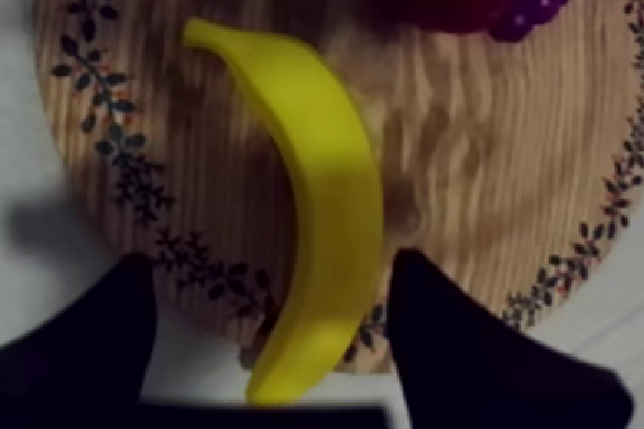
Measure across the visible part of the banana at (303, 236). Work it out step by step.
Actual span ≈ 12.3 cm
Edge pixels: (268, 33), (328, 373)
Span in pixels = √((328 - 268)² + (373 - 33)²) = 345 px
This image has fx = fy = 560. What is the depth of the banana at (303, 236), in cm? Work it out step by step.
Distance = focal length · actual span / span in pixels = 560 · 12.3 / 345 = 20.0 cm
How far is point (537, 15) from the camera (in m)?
0.212
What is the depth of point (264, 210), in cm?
21.3
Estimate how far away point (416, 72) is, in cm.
22.7
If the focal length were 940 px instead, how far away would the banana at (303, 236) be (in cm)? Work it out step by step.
Distance = focal length · actual span / span in pixels = 940 · 12.3 / 345 = 33.5 cm
